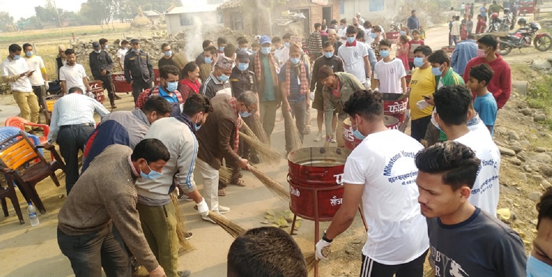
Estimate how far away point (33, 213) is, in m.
5.164
